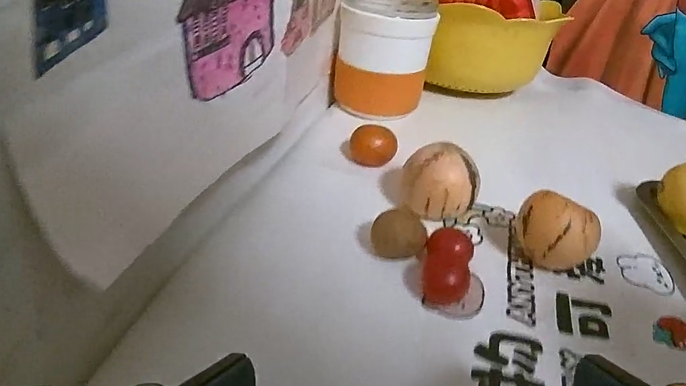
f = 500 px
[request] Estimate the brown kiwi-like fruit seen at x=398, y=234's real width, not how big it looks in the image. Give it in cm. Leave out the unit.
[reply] 2.9
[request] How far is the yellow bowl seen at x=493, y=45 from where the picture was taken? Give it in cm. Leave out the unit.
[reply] 44.1
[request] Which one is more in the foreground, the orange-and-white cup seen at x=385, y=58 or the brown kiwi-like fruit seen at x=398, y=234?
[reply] brown kiwi-like fruit
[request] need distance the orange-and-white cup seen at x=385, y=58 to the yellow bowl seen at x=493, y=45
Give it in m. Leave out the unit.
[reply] 0.118
